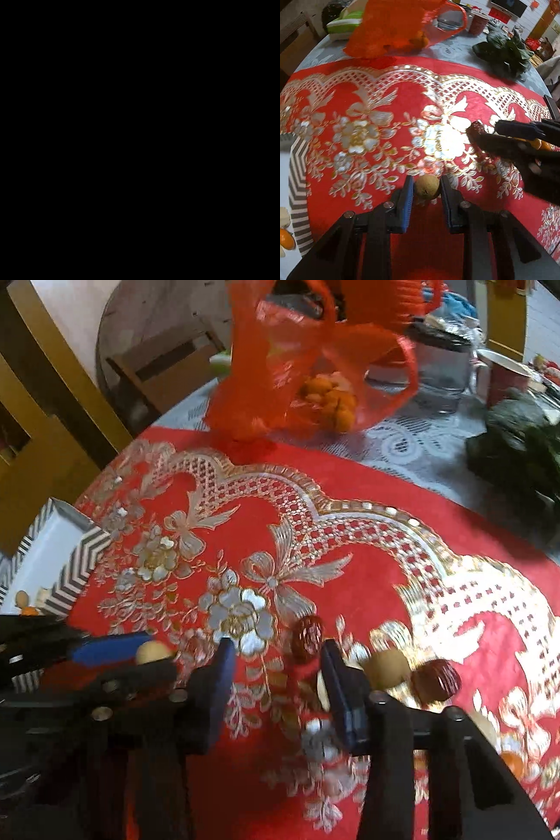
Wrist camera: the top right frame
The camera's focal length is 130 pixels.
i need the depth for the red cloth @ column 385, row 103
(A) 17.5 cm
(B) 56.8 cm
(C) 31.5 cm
(A)
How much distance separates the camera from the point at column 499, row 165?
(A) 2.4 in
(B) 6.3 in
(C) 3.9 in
(B)
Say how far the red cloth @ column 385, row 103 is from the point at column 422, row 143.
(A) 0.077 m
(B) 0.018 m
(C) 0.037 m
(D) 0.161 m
(A)
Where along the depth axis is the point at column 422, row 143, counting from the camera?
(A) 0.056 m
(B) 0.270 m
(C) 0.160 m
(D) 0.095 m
(C)
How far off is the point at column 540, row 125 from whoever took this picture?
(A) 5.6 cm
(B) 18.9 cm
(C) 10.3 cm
(C)
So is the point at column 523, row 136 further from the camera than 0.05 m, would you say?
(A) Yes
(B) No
(A)
